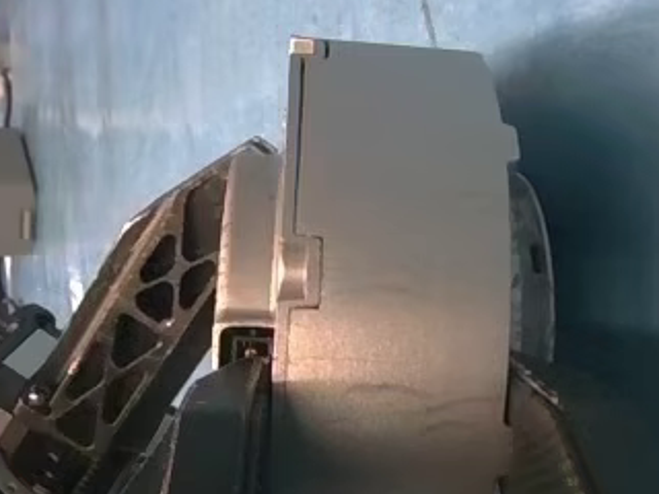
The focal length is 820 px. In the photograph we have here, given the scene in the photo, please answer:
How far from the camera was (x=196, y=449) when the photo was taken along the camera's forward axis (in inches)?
2.81

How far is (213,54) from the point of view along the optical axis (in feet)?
0.935

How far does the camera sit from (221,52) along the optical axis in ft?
0.906

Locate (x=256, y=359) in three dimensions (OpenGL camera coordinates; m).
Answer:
(-0.008, -0.012, -0.089)

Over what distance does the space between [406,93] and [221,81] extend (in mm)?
187

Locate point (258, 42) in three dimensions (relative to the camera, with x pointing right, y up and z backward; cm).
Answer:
(-2.1, 6.1, -24.8)

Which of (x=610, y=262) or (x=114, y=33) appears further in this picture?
(x=114, y=33)

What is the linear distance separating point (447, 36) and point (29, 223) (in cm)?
57.6

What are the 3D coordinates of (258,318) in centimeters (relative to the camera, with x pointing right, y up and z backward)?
(-0.8, -0.8, -9.1)

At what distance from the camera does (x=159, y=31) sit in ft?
1.123

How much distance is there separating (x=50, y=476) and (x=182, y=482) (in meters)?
0.102

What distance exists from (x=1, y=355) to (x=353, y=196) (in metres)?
0.111

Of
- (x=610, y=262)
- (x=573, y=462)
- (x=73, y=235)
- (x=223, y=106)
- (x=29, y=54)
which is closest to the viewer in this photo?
(x=573, y=462)

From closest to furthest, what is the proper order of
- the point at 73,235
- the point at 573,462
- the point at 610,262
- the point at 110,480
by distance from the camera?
1. the point at 573,462
2. the point at 610,262
3. the point at 110,480
4. the point at 73,235

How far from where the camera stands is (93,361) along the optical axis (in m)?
0.151

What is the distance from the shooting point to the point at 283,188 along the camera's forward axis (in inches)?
3.59

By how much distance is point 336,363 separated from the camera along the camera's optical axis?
85 millimetres

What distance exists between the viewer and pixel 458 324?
86 millimetres

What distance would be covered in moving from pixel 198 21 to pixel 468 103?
219 mm

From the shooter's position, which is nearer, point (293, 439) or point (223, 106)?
point (293, 439)

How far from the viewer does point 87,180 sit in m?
0.492

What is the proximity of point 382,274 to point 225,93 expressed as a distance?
0.200 m

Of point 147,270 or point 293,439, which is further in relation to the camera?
point 147,270
